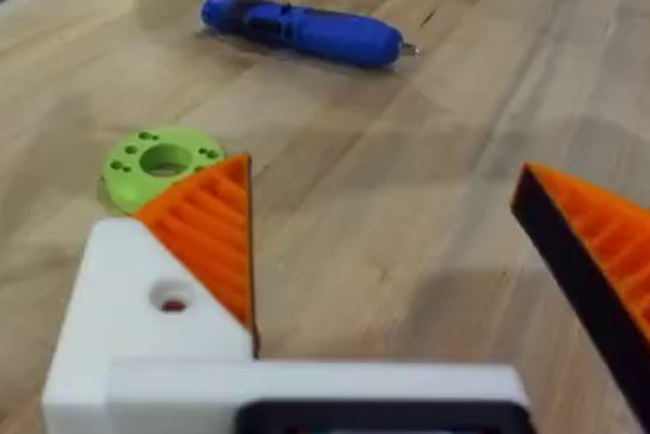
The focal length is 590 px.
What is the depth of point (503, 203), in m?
0.43
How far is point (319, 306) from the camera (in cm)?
35.2
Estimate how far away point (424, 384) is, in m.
0.10
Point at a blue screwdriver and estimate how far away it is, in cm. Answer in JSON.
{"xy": [358, 41], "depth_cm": 54.8}
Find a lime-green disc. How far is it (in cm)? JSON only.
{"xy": [164, 151], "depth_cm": 44.3}
